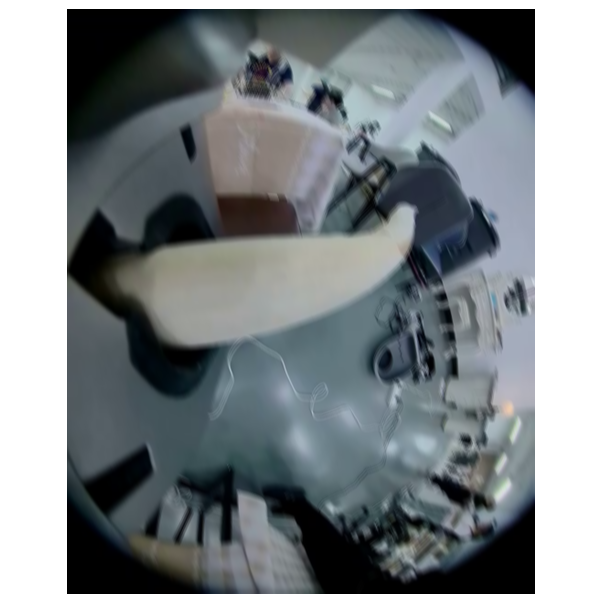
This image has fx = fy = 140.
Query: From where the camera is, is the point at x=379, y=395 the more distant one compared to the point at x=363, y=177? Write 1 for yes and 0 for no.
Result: 1
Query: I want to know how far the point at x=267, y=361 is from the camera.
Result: Approximately 64.1 centimeters
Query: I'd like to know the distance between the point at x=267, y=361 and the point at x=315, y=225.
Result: Approximately 69.8 centimeters
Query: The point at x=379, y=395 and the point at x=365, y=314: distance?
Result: Approximately 62.8 centimeters
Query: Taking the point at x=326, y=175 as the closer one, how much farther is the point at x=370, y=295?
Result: Approximately 60.0 centimeters
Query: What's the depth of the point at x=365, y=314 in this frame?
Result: Approximately 92.4 centimeters
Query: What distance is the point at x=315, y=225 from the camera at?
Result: Approximately 60.9 centimeters
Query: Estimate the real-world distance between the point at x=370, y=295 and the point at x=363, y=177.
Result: Approximately 83.1 centimeters
